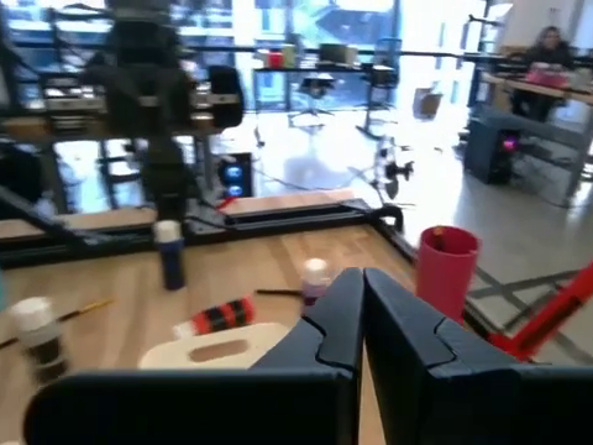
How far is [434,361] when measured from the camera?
0.195ft

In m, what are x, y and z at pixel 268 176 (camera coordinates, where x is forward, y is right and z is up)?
(3.514, -0.231, 0.402)

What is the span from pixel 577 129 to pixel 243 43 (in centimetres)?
318.2

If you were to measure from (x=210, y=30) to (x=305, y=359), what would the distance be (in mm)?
4535

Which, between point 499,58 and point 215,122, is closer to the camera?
point 215,122

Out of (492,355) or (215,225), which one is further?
(215,225)

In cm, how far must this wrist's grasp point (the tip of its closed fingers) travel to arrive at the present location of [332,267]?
54.8

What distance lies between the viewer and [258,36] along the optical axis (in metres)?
4.210

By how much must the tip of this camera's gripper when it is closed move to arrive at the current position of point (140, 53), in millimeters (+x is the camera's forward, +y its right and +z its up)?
(301, -174, 184)

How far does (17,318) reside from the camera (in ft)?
1.356

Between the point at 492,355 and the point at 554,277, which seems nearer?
the point at 492,355

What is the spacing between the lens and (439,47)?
462.9 centimetres

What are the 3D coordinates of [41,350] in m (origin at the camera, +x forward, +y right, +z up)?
(0.417, -0.249, -0.126)

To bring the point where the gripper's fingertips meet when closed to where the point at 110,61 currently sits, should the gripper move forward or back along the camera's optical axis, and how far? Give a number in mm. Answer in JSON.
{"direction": "forward", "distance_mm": 291}

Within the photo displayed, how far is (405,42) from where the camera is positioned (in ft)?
15.018

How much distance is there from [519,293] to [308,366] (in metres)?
2.266

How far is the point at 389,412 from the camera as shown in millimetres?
84

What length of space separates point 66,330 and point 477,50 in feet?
16.122

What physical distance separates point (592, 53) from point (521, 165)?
111.0 centimetres

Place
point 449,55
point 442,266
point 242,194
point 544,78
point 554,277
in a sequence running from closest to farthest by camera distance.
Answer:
point 442,266 < point 554,277 < point 242,194 < point 544,78 < point 449,55

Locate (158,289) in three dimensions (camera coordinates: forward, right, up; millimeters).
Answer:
(600, -197, -97)

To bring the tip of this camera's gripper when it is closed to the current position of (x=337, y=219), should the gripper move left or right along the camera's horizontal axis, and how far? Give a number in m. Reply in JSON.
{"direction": "right", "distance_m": 0.061}

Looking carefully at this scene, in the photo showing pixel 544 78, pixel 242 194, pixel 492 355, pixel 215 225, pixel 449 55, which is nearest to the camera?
pixel 492 355

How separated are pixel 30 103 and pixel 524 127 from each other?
10.803 feet

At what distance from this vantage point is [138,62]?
1.345 feet

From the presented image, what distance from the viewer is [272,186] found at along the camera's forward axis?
3.302 meters

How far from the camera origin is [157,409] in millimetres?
36
